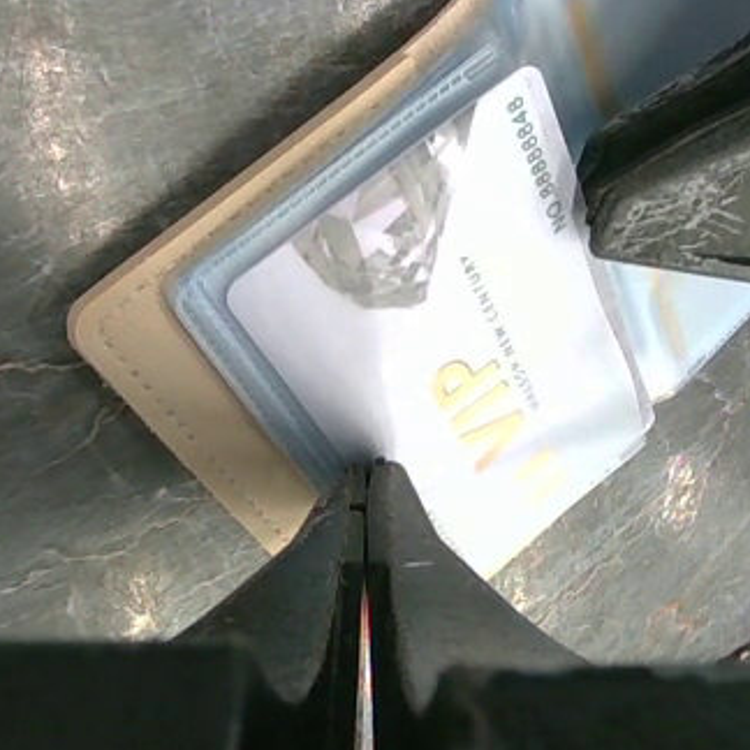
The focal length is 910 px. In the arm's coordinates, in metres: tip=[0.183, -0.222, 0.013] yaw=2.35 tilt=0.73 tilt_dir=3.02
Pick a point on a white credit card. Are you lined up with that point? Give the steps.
White credit card: at (434, 320)
Spot straight below the gripper: (339, 470)
Offset right in the picture ≈ 0.010 m
Offset up in the picture ≈ 0.029 m
Picture right, in the arm's axes = (cos(yaw), sin(yaw)) = (cos(2.35), sin(2.35)) = (-0.703, 0.711)
Picture up, in the arm's axes = (-sin(yaw), cos(yaw)) = (-0.711, -0.703)
Move = offset right × picture right + offset up × picture up = 0.010 × (-0.703, 0.711) + 0.029 × (-0.711, -0.703) = (-0.028, -0.013) m
New position = tip + move = (0.183, -0.222) + (-0.028, -0.013) = (0.155, -0.235) m
Length of the move = √((-0.028)² + (-0.013)²) = 0.031 m
Lined up (within 0.02 m)? 0.031 ≥ 0.02, so no
